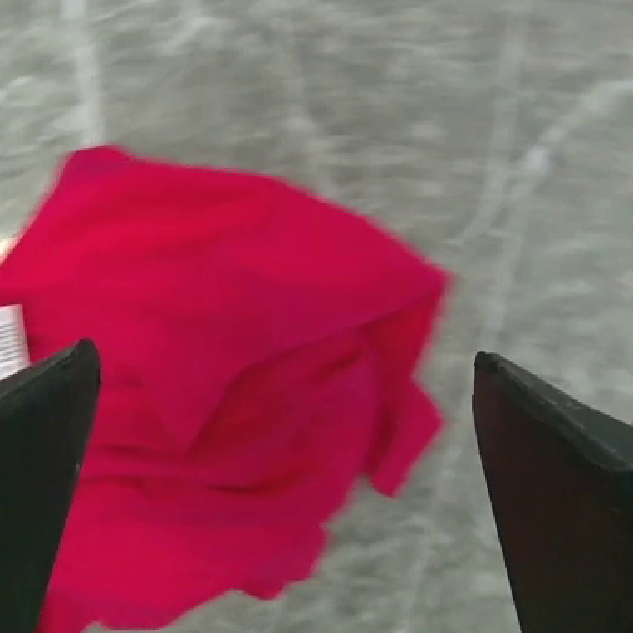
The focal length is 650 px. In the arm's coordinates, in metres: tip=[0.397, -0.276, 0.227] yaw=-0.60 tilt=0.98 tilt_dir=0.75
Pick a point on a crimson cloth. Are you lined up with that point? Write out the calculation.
Crimson cloth: pixel (258, 323)
Where the gripper would land if it went straight down: (204, 348)
Gap right in the picture ≈ 0.020 m
Gap up in the picture ≈ 0.010 m
Picture right, in the arm's axes = (cos(yaw), sin(yaw)) = (cos(-0.60), sin(-0.60)) = (0.825, -0.565)
Picture up, in the arm's axes = (-sin(yaw), cos(yaw)) = (0.565, 0.825)
Move = gap right × picture right + gap up × picture up = 0.020 × (0.825, -0.565) + 0.010 × (0.565, 0.825) = (0.022, -0.003) m
Target = tip + move = (0.397, -0.276) + (0.022, -0.003) = (0.419, -0.279) m
Length of the move = √(0.022² + (-0.003)²) = 0.022 m
Lined up (within 0.02 m)? 0.022 ≥ 0.02, so no
